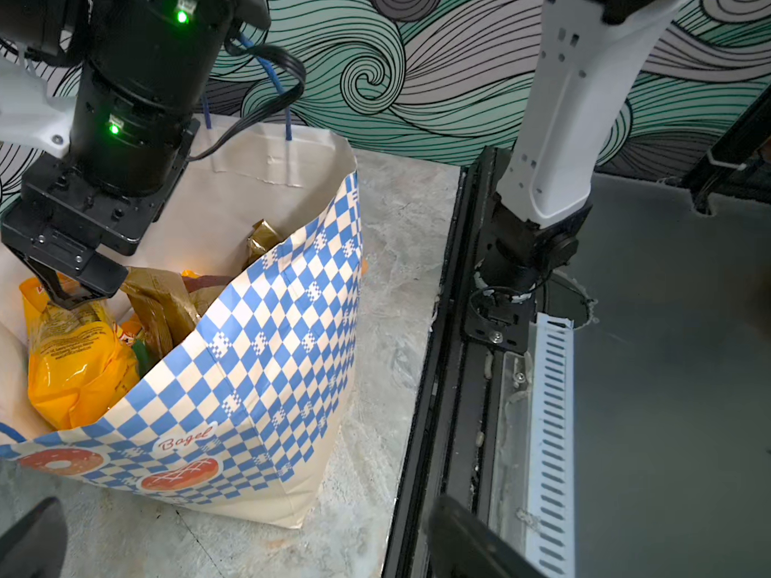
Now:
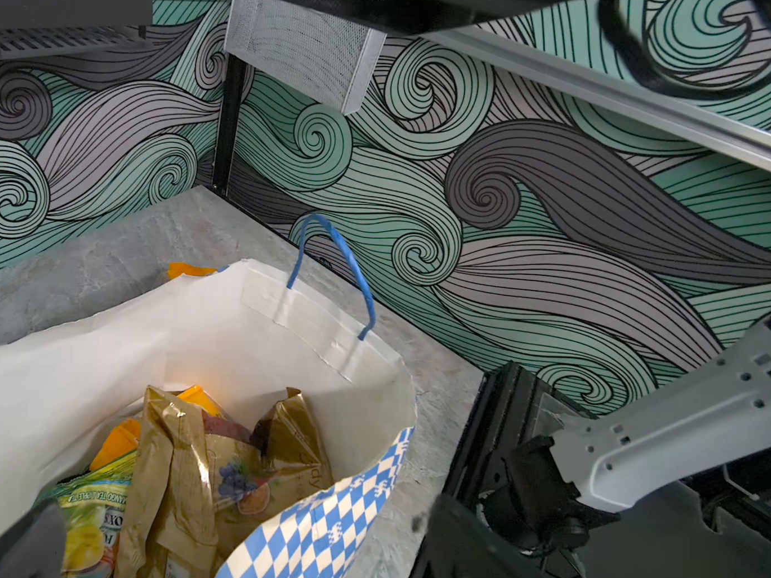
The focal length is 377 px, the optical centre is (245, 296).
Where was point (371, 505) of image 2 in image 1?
[344, 265]
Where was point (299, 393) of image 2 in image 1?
[263, 222]
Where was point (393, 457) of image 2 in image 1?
[348, 211]
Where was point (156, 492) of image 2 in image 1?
[166, 341]
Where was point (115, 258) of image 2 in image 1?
hidden
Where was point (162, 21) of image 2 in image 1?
out of view
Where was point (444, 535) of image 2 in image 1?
on the gripper
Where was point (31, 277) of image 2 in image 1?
hidden
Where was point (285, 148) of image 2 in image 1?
hidden
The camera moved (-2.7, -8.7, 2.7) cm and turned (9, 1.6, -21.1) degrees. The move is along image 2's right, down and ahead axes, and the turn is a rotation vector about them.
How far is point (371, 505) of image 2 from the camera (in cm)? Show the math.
In image 1: (344, 265)
Lens distortion: small, but non-square pixels can throw off triangulation
Depth by eye ≈ 25.4 cm
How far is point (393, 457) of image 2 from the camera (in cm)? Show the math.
In image 1: (348, 211)
Lens distortion: small, but non-square pixels can throw off triangulation
Depth by eye ≈ 24.5 cm
